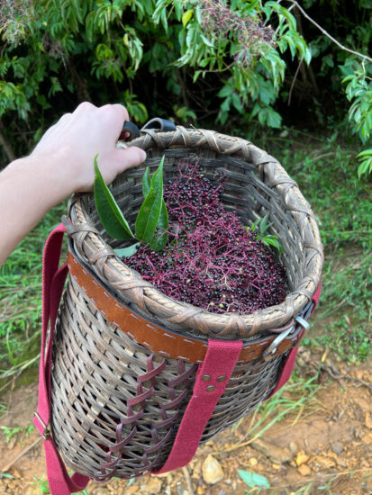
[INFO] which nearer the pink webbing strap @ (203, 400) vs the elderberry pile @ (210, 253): the pink webbing strap
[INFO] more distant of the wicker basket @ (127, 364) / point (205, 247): point (205, 247)
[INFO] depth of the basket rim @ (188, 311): 768 millimetres
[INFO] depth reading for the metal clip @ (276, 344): 816 millimetres
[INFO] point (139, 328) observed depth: 796 millimetres
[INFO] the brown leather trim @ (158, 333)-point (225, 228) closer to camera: the brown leather trim @ (158, 333)
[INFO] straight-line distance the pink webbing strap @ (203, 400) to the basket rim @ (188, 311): 133 millimetres
